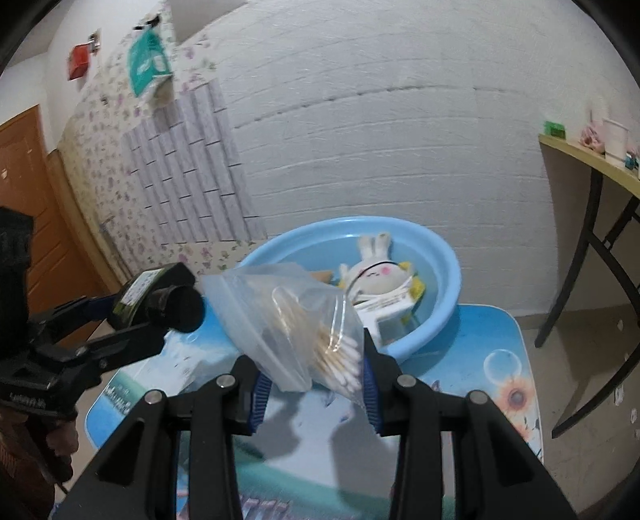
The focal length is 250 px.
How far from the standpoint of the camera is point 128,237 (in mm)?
1152

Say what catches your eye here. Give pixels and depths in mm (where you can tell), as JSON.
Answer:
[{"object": "light blue basin", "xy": [444, 279]}, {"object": "orange door", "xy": [37, 239]}, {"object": "white plush rabbit", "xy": [380, 271], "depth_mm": 283}, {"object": "picture-printed table", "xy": [481, 360], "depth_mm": 213}]

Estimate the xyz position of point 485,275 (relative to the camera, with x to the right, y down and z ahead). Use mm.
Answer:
(548, 45, 690)

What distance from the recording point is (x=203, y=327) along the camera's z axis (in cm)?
36.3

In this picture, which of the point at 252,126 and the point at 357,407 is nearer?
the point at 357,407

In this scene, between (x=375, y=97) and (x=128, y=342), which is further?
(x=375, y=97)

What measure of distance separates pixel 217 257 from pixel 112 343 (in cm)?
97.8

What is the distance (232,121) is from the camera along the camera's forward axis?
2.098 ft

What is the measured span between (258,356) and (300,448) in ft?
0.523

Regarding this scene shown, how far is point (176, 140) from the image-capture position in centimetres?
72.0

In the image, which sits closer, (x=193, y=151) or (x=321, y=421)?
(x=321, y=421)

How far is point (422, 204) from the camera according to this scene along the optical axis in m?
0.638

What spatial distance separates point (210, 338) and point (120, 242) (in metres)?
1.424

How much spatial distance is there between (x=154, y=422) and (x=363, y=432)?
197 mm

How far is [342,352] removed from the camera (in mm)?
102

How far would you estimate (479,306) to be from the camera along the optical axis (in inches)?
10.97

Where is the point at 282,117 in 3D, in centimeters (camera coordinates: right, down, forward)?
(-10.1, -39.8, 60.3)

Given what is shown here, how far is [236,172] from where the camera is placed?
74.2 cm
